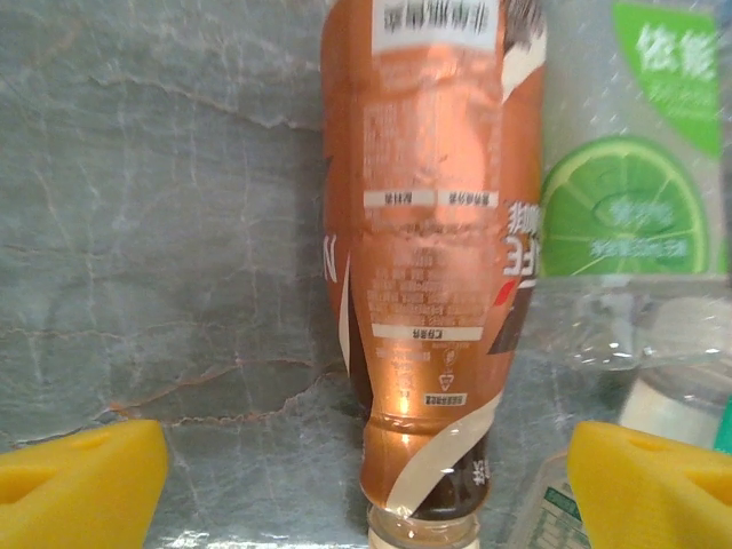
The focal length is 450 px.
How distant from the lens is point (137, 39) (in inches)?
5.36

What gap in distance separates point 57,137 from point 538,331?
151mm

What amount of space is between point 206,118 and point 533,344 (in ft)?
0.403

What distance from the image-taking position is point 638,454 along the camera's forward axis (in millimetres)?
74

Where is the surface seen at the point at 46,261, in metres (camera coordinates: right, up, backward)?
(-0.089, 0.004, -0.127)

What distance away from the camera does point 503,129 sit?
3.95 inches

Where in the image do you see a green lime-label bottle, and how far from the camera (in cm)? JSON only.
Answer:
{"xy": [623, 193], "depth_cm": 11.3}

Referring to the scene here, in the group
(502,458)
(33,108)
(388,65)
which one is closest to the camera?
(388,65)

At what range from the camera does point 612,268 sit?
113 mm

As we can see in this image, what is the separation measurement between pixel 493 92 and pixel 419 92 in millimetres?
17

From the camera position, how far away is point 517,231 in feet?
0.341

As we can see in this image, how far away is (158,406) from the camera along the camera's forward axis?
0.435ft

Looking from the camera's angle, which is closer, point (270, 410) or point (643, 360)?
point (643, 360)

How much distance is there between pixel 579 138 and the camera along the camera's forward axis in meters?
0.117

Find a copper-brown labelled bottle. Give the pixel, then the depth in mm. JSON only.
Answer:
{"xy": [430, 252], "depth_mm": 98}

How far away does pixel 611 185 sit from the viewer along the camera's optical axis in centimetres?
11.3

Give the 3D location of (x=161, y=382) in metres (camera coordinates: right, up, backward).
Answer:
(-0.059, -0.032, -0.133)

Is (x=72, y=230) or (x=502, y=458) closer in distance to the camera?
(x=72, y=230)

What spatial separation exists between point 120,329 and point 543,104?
0.137 meters
